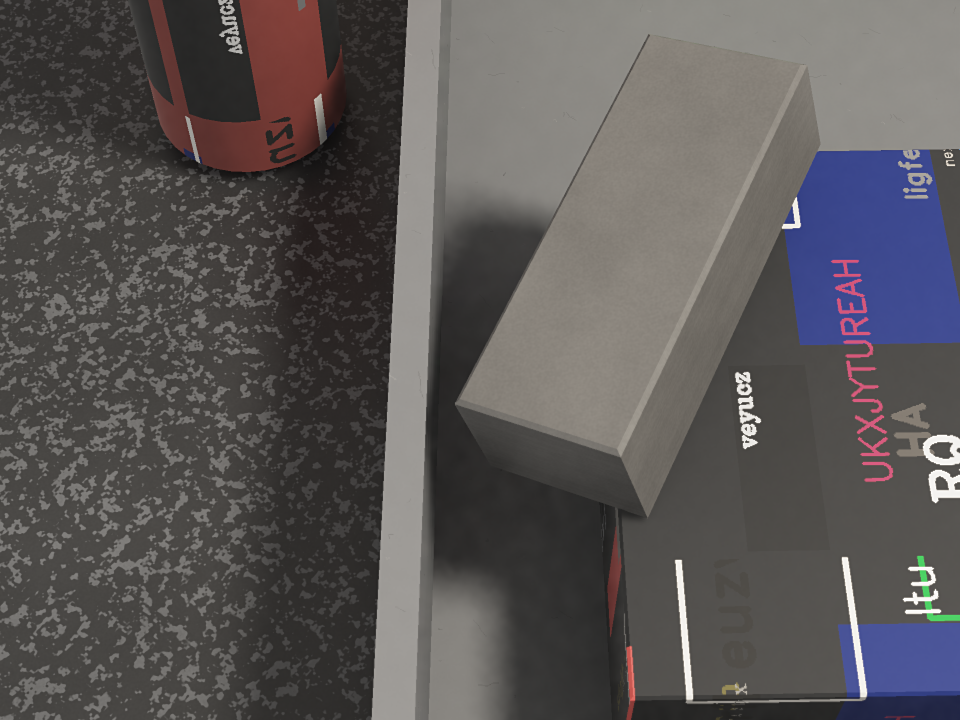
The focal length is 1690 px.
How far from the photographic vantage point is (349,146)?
1.886ft

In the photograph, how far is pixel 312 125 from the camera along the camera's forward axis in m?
0.557

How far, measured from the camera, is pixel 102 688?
473mm

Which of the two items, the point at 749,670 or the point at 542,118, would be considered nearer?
the point at 749,670

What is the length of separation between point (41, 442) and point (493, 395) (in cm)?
16.9

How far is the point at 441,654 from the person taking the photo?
475mm

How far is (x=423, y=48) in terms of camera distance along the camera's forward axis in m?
0.498

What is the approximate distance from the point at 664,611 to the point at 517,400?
0.064 meters

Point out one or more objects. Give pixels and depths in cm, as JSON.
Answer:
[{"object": "block", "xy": [644, 273], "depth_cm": 42.4}]

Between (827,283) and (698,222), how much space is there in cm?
6.0

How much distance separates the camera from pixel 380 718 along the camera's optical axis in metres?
0.390

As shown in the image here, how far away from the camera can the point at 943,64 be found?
588mm

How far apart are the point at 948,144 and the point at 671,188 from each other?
0.576 ft

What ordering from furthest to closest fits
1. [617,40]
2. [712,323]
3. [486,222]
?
1. [617,40]
2. [486,222]
3. [712,323]

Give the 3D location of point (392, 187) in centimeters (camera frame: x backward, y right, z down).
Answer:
(-56.6, -2.9, -5.8)

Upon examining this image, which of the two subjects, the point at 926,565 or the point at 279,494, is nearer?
the point at 926,565

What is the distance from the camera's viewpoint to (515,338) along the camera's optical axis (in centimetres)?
42.5

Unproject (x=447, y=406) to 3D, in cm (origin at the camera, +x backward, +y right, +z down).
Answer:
(-51.7, -1.0, 1.4)
